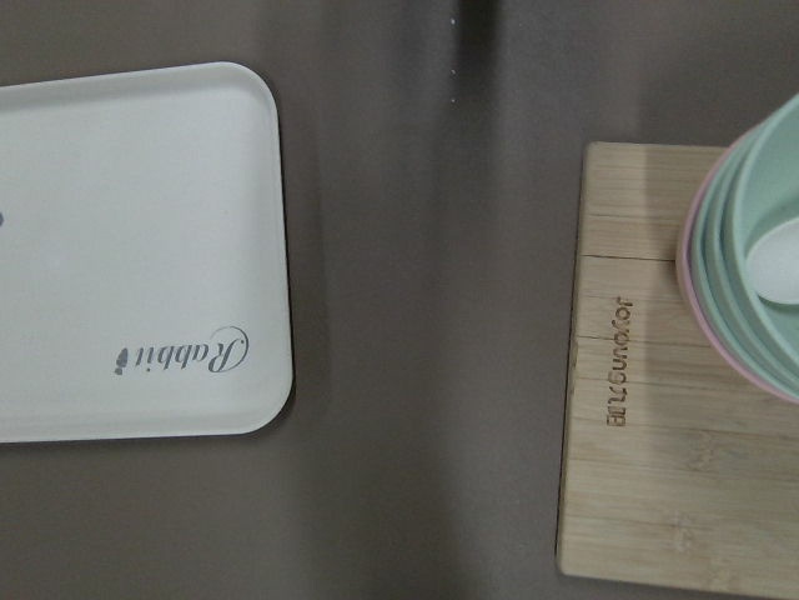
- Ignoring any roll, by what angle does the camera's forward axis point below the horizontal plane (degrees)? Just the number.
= 83
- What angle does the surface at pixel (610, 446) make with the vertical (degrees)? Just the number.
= 88
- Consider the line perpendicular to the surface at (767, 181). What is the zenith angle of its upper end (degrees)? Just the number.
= 57
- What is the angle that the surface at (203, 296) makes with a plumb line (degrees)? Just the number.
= 90
